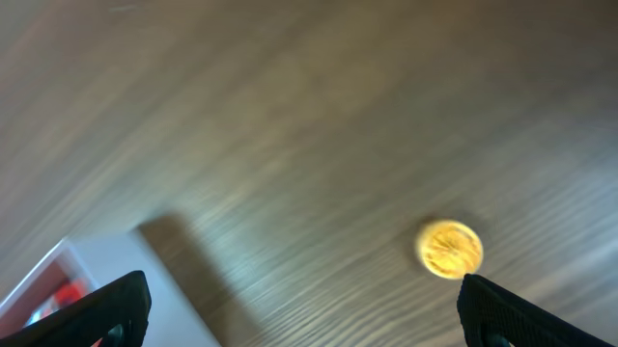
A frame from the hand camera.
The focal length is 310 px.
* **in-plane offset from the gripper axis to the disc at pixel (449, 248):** right by 5 inches and down by 4 inches
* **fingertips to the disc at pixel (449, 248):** 9 inches
